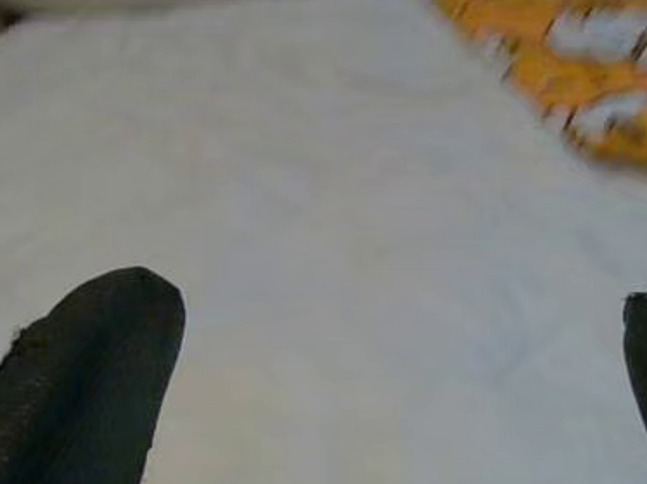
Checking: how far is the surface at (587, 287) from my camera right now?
The estimated depth of the surface at (587, 287) from the camera is 17.5 in.

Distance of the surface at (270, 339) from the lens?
The estimated depth of the surface at (270, 339) from the camera is 17.0 in.

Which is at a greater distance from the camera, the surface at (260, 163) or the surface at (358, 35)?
Checking the surface at (260, 163) against the surface at (358, 35), the farther from the camera turns out to be the surface at (358, 35).

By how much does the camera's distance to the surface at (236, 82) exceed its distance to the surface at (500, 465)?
Along the depth axis, the surface at (236, 82) lies beyond the surface at (500, 465) by 19.7 in.

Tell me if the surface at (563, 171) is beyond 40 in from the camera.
no

